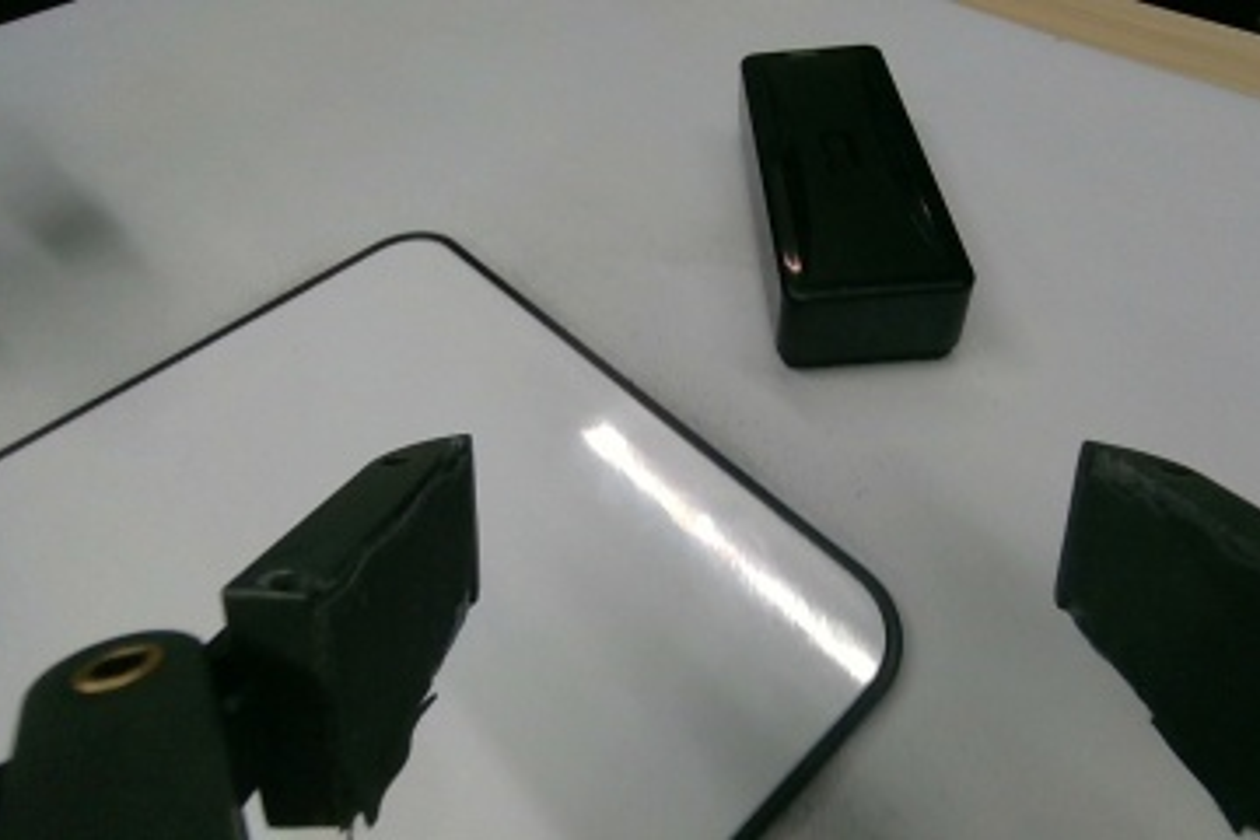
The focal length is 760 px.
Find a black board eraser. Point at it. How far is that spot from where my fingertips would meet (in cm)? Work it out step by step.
Where the fingertips would meet: at (751, 464), depth ≈ 11.2 cm
Black board eraser: at (869, 274), depth ≈ 19.5 cm
Forward = object depth − fingertip depth = 19.5 − 11.2 = 8.3 cm
Right of the fingertips ≈ 3.7 cm
Down from the fingertips ≈ -4.4 cm
Straight-line distance = √(forward² + right² + down²) = √(8.3² + 3.7² + (-4.4)²) = 10.1 cm
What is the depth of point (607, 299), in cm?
23.5
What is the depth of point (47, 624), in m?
0.18
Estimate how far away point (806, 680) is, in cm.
15.5
